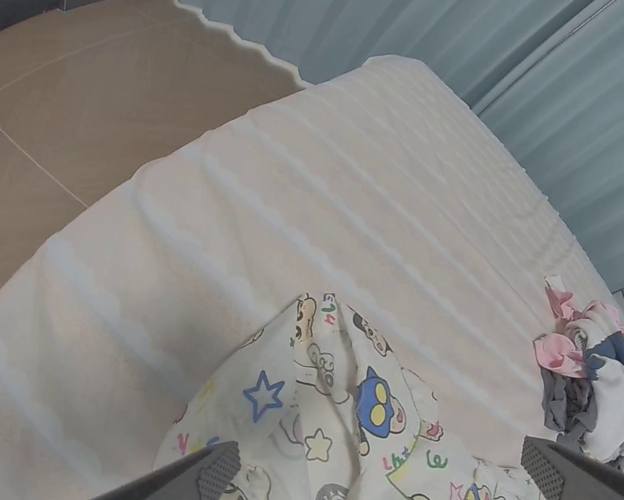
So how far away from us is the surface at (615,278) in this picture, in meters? 1.077 m.
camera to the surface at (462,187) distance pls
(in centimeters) 50.3 cm.
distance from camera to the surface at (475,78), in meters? 0.950 m.
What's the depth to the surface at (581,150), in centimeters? 88.1 cm.
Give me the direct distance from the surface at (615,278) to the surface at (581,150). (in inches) 31.0 in.
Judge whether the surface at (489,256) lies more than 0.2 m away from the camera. Yes.
